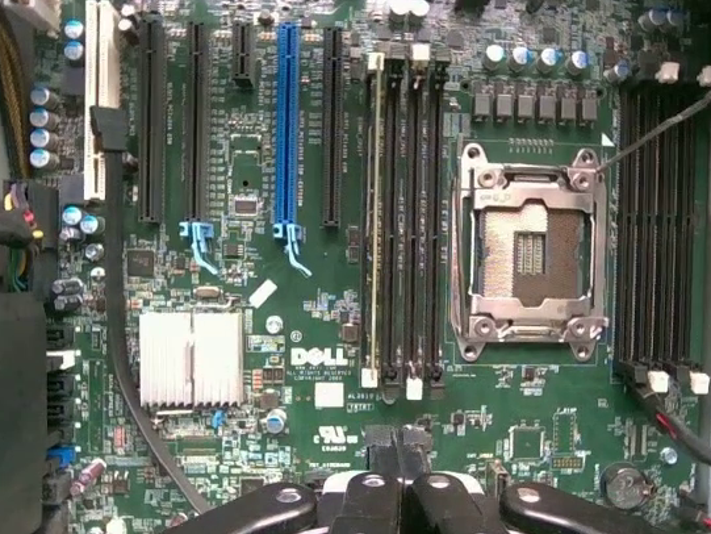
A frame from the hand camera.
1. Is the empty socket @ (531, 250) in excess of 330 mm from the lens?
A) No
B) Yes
A) No
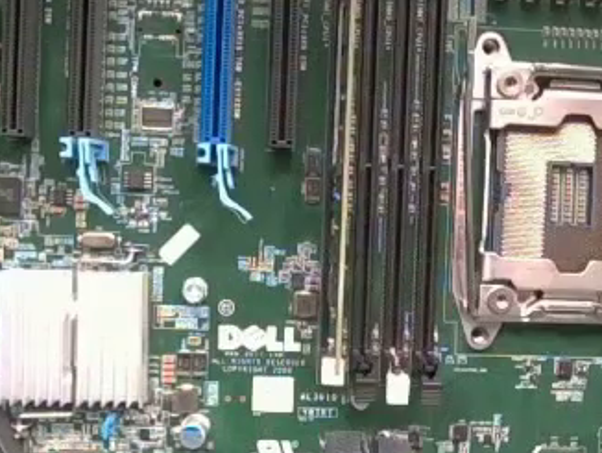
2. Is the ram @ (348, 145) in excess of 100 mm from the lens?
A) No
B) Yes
B) Yes
